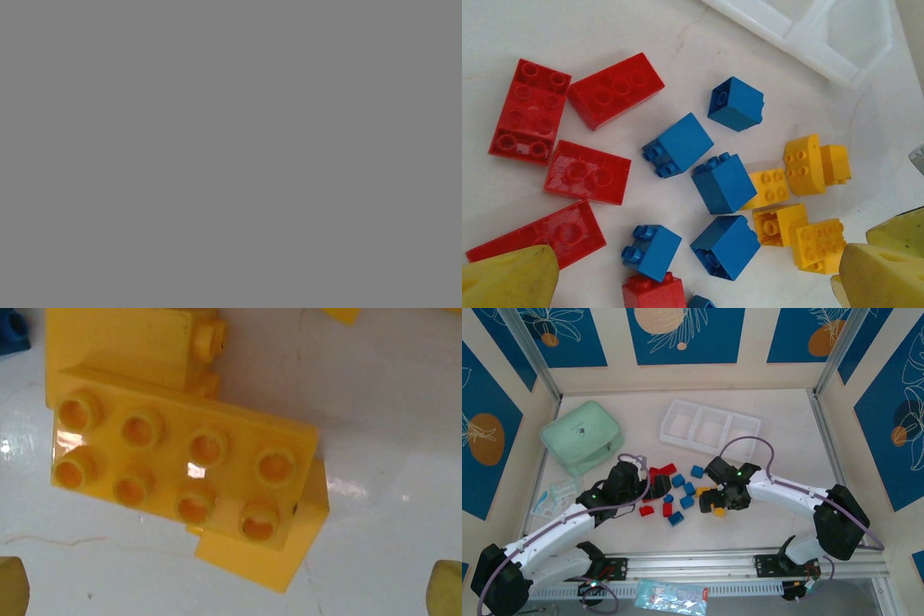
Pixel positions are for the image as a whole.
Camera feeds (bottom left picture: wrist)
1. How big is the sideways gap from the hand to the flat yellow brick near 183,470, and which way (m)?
0.011 meters left
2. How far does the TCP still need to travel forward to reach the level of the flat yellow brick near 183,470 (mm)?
15 millimeters
